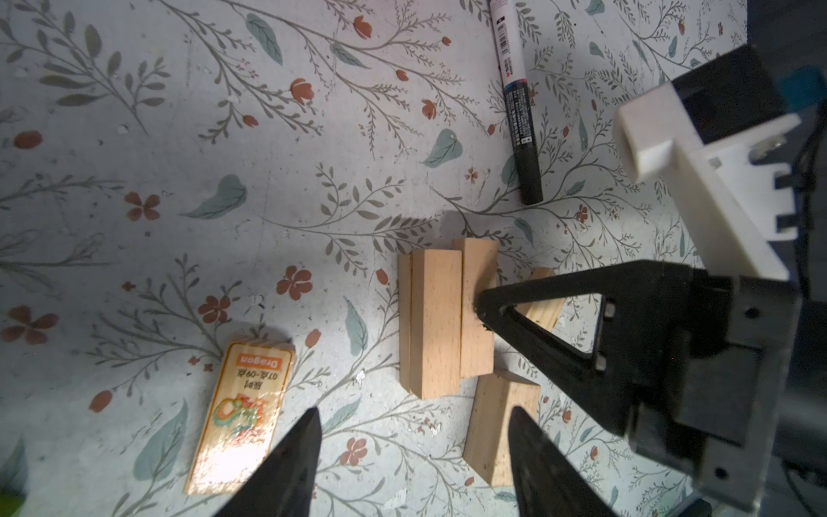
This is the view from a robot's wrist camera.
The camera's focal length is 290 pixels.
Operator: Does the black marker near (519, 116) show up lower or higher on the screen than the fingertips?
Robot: higher
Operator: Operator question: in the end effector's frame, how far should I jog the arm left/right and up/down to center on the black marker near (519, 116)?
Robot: right: 7.8 centimetres, up: 7.9 centimetres
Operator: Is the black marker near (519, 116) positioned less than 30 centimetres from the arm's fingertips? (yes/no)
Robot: yes
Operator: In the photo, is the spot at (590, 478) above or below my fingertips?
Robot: below
